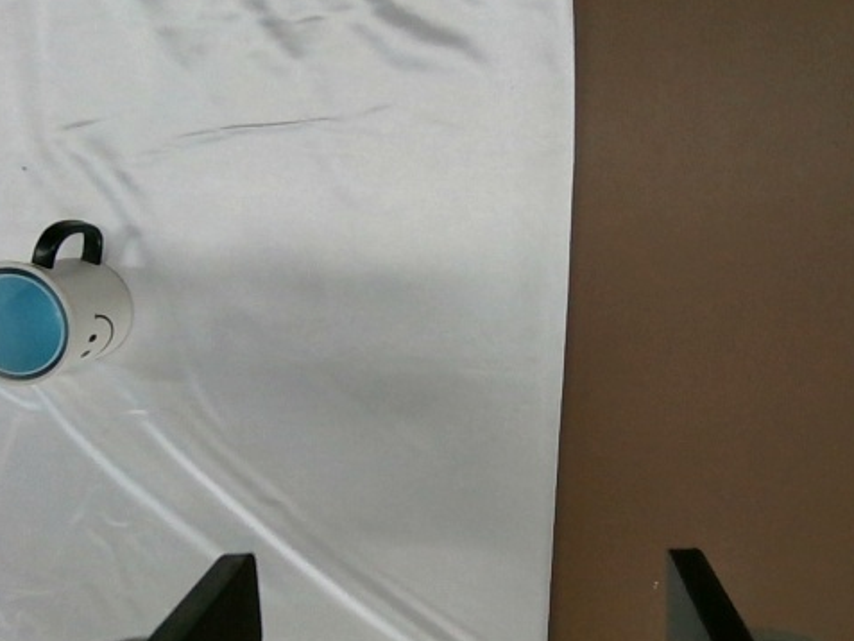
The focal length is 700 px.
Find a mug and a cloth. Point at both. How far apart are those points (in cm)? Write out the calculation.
Mug: at (47, 316), depth: about 50.9 cm
Cloth: at (301, 108), depth: about 55.7 cm
Gap in the image plane: about 24.2 cm
Depth gap = 55.7 - 50.9 = 4.8 cm
Total distance = sqrt(gap in the image plane^2 + depth gap^2) = sqrt(24.2^2 + 4.8^2) = 24.7 cm
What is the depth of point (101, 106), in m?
0.566
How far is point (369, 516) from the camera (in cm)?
61.2
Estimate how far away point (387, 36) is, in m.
0.543
